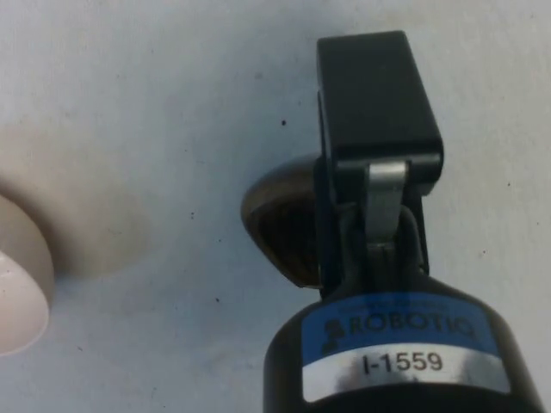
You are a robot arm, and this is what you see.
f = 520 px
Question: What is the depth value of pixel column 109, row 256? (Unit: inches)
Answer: 13

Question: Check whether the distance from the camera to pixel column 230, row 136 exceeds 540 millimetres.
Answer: Nope.

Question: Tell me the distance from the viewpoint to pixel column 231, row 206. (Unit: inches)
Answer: 12

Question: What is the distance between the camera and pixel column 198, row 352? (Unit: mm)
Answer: 411

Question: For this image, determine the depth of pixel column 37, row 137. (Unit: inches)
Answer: 11

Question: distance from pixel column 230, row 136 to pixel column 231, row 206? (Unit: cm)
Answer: 5

